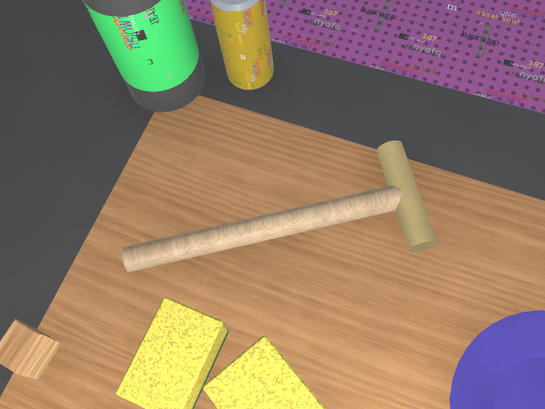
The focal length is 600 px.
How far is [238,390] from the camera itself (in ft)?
1.646

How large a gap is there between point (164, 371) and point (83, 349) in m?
0.103

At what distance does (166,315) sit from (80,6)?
42.2 cm

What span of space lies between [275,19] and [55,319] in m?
1.071

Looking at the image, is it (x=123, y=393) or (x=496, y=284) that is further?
(x=496, y=284)

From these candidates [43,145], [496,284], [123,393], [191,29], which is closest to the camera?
[123,393]

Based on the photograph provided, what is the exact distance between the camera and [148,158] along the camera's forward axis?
64.3 centimetres

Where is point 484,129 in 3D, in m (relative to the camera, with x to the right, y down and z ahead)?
(0.222, -0.079, 0.627)

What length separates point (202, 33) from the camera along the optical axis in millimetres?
705

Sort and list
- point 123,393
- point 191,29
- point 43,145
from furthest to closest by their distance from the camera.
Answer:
1. point 43,145
2. point 191,29
3. point 123,393

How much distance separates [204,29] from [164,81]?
0.412 ft

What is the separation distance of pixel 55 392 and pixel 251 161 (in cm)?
29.3

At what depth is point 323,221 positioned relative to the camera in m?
0.578

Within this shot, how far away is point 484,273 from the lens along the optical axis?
566 mm

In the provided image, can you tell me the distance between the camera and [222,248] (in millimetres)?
579

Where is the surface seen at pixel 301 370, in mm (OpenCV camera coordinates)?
(27, 150, 544)

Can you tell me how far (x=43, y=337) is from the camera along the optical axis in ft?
1.755

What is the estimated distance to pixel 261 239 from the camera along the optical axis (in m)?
0.579

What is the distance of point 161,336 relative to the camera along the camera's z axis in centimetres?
52.4

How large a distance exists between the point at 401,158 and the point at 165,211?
9.62 inches

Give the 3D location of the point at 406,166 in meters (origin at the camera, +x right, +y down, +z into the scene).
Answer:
(0.132, -0.037, 0.589)
